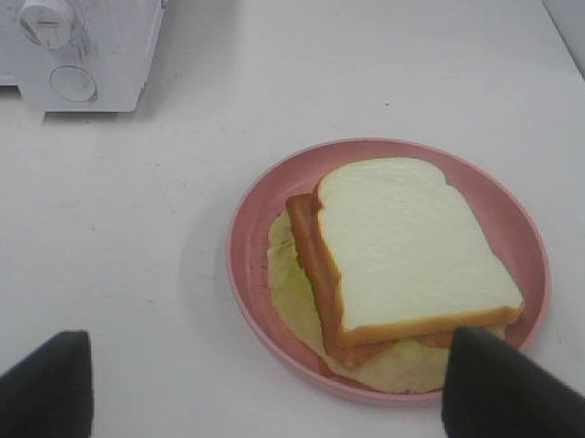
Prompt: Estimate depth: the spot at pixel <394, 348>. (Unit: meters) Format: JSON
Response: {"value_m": 0.362}

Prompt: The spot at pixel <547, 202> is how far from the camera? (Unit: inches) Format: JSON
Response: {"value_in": 18.8}

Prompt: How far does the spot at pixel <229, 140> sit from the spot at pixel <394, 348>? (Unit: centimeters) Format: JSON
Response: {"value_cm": 24.1}

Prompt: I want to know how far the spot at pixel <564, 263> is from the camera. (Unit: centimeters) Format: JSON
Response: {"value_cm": 43.9}

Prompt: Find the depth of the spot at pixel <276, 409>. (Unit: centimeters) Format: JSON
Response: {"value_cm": 36.3}

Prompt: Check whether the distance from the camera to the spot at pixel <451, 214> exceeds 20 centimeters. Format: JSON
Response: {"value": true}

